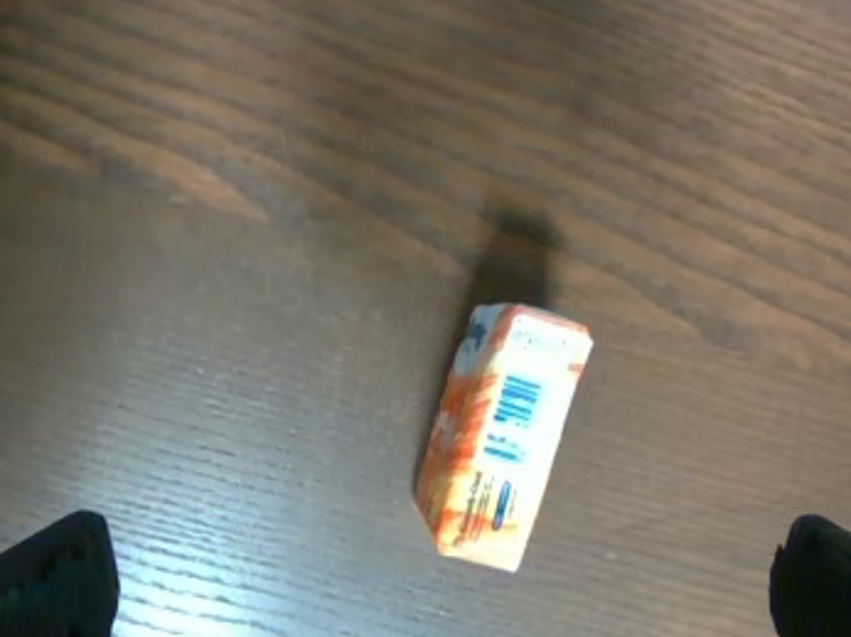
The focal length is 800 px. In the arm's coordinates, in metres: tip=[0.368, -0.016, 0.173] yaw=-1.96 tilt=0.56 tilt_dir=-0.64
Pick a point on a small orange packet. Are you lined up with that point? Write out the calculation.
Small orange packet: pixel (522, 352)
Where the gripper would land: (353, 420)
Error right in the picture ≈ 0.045 m
Error up in the picture ≈ 0.024 m
Picture right, in the arm's axes = (cos(yaw), sin(yaw)) = (cos(-1.96), sin(-1.96)) = (-0.379, -0.925)
Picture up, in the arm's axes = (-sin(yaw), cos(yaw)) = (0.925, -0.379)
Move = error right * picture right + error up * picture up = 0.045 * (-0.379, -0.925) + 0.024 * (0.925, -0.379) = (0.005, -0.051) m
New position = tip + move = (0.368, -0.016) + (0.005, -0.051) = (0.373, -0.067) m
Length of the move = sqrt(0.005^2 + (-0.051)^2) = 0.051 m
Lined up (within 0.02 m)? 0.051 >= 0.02, so no
